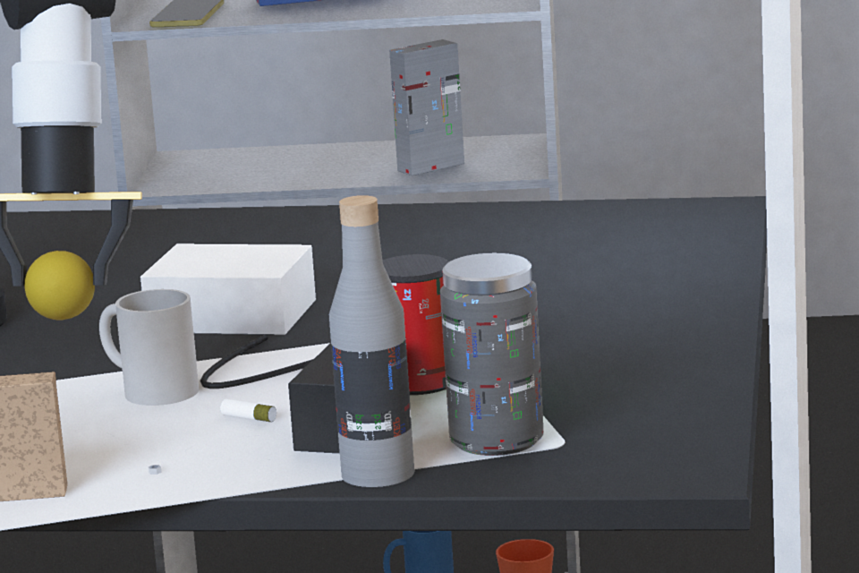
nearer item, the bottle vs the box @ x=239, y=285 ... bottle
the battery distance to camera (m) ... 2.2
